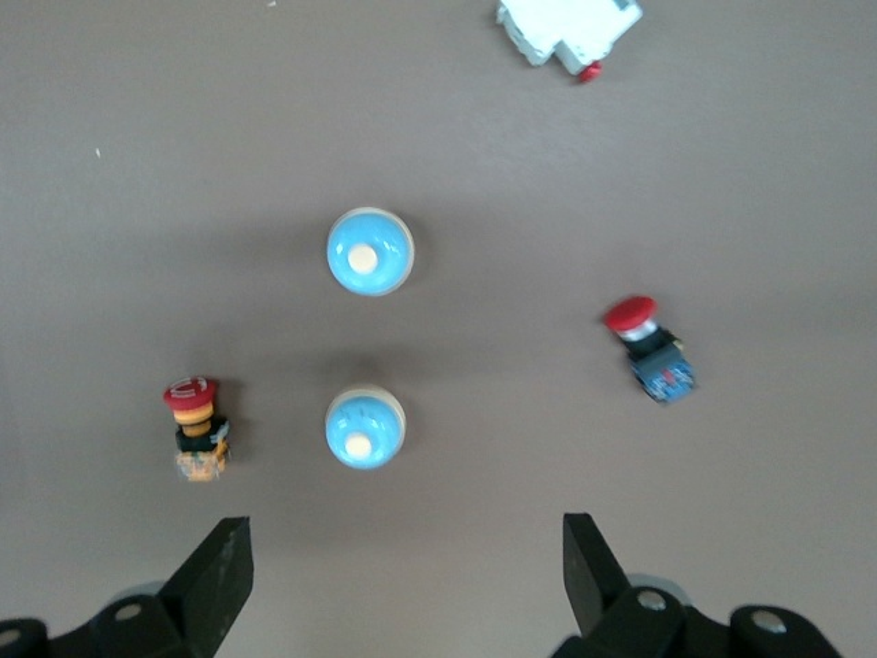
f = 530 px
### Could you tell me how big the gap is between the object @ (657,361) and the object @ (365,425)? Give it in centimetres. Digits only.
16.9

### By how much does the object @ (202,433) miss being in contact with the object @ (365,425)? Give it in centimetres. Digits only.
8.7

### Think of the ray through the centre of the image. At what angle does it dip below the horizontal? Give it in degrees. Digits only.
74

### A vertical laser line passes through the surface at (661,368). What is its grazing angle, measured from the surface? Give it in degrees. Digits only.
84

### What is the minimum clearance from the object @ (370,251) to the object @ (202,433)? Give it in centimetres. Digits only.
14.0

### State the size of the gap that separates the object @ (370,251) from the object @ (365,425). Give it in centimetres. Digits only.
8.3

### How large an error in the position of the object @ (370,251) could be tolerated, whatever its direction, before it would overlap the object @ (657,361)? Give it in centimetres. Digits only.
14.7

